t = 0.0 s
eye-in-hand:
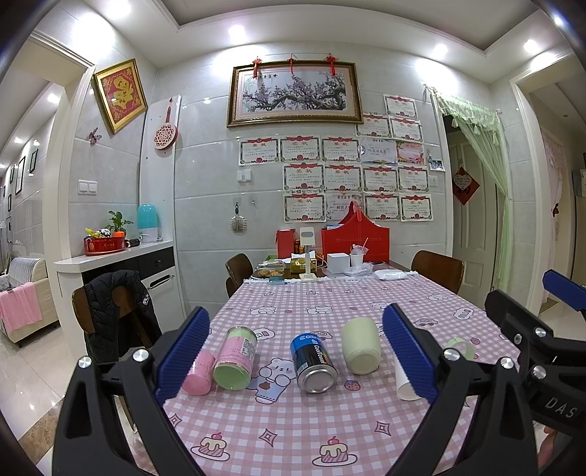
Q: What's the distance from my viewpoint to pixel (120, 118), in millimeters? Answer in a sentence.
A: Pixel (120, 118) sits 1063 millimeters from the camera.
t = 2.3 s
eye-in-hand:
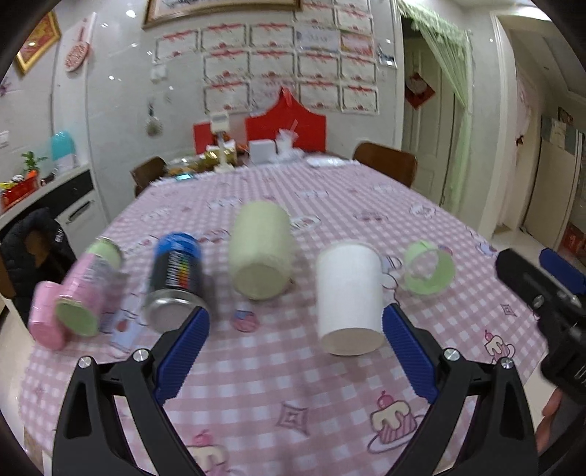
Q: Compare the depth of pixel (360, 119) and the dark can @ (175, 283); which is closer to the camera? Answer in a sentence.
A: Of pixel (360, 119) and the dark can @ (175, 283), the lower depth value goes to the dark can @ (175, 283).
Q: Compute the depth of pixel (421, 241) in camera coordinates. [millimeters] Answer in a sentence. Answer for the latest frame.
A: The camera's distance to pixel (421, 241) comes out to 241 millimeters.
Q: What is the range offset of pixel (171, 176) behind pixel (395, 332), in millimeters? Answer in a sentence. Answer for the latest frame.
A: Pixel (171, 176) is more remote from the camera than pixel (395, 332) by 664 millimeters.
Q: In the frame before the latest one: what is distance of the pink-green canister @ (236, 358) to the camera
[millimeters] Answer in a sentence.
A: The depth of the pink-green canister @ (236, 358) is 326 millimeters.
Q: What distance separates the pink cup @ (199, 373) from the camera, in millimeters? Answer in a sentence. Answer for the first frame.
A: Seen from the camera, the pink cup @ (199, 373) lies at a depth of 295 millimeters.
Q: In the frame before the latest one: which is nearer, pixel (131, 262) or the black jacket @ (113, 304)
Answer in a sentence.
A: From the camera's viewpoint, the closer of pixel (131, 262) and the black jacket @ (113, 304) is the black jacket @ (113, 304).
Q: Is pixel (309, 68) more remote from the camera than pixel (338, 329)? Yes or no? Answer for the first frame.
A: yes
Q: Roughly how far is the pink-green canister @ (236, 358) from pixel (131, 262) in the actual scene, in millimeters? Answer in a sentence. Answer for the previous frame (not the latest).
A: The Euclidean distance from the pink-green canister @ (236, 358) to pixel (131, 262) measures 1086 millimeters.
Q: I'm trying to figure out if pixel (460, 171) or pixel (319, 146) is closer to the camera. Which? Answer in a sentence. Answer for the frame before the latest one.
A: Comparing how far pixel (460, 171) and pixel (319, 146) are from the camera, the nearer is pixel (319, 146).
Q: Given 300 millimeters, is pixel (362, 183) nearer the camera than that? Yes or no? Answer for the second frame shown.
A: no
